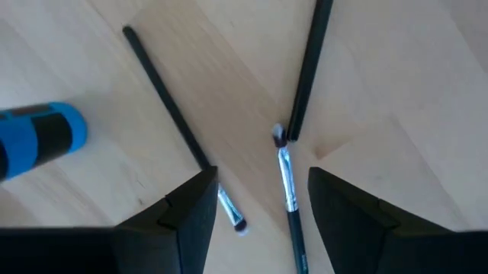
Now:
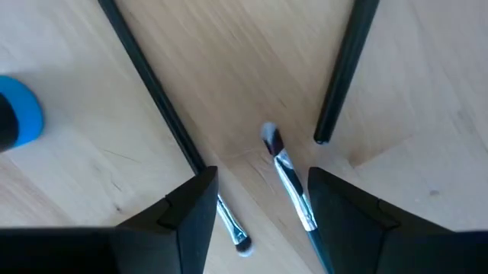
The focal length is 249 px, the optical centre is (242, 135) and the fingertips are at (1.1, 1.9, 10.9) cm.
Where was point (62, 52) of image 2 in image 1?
[102, 83]
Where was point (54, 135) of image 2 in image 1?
[93, 145]
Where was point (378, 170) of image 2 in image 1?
[337, 160]
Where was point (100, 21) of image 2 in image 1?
[132, 61]
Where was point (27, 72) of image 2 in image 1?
[75, 98]
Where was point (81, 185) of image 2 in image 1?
[113, 184]
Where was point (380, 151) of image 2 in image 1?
[337, 147]
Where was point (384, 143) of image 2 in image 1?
[339, 139]
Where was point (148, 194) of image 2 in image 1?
[165, 189]
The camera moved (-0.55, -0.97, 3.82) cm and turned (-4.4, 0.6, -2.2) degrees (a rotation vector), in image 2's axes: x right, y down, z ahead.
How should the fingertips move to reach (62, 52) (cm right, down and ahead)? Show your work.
Match in image 1: (102, 83)
Lens distortion: small
With the camera's turn undone = (102, 83) rotated by (4.4, -0.6, 2.2) degrees = (98, 57)
Disparity in x = 98 - 62 = 36 px
Pixels from centre = 98 - 242 = -144 px
Depth = (focal length · move right - pixels from centre · move ahead) / disparity = (249 · (-0.55) - (-144) · 3.82) / 36 = (-136.95 - (-550.08)) / 36 = 413.13 / 36 = 11.5 cm
Right of the camera = (x - centre x) · depth / focal length = (62 - 242) · 11.5 / 249 = -8.3 cm
Down from the camera = (y - centre y) · depth / focal length = (52 - 135) · 11.5 / 249 = -3.8 cm
Offset = (right, down, depth) - fingertips = (-8.3, -3.8, 11.5) - (1.1, 1.9, 10.9) = (-9.4, -5.7, 0.6) cm
If I closed now, would that point be between the fingertips? no
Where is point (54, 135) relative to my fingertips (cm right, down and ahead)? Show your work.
Match in image 1: (93, 145)
Lens distortion: small
With the camera's turn undone = (93, 145) rotated by (4.4, -0.6, 2.2) degrees = (89, 120)
Disparity in x = 89 - 54 = 35 px
Pixels from centre = 89 - 242 = -153 px
Depth = (focal length · move right - pixels from centre · move ahead) / disparity = (249 · (-0.55) - (-153) · 3.82) / 35 = (-136.95 - (-584.46)) / 35 = 447.51 / 35 = 12.8 cm
Right of the camera = (x - centre x) · depth / focal length = (54 - 242) · 12.8 / 249 = -9.7 cm
Down from the camera = (y - centre y) · depth / focal length = (135 - 135) · 12.8 / 249 = 0.0 cm
Offset = (right, down, depth) - fingertips = (-9.7, 0.0, 12.8) - (1.1, 1.9, 10.9) = (-10.8, -1.9, 1.9) cm
If I closed now, would that point be between the fingertips? no
